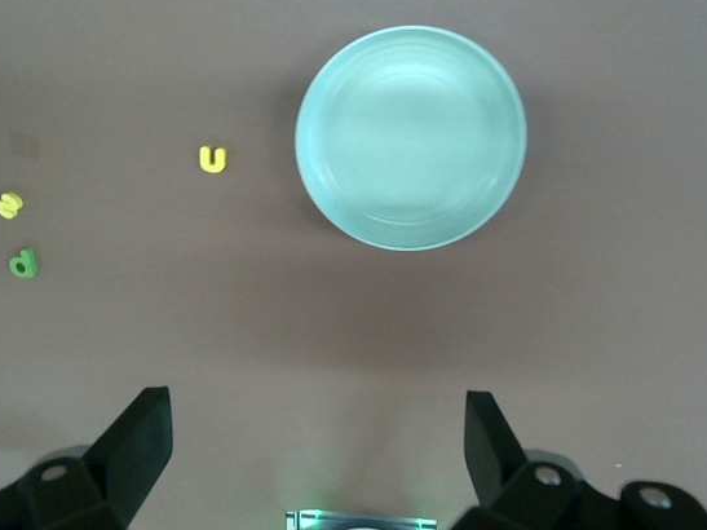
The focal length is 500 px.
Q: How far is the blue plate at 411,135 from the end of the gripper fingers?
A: 32.8 centimeters
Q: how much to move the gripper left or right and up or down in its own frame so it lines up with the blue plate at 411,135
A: right 6.4 centimeters; up 10.4 centimeters
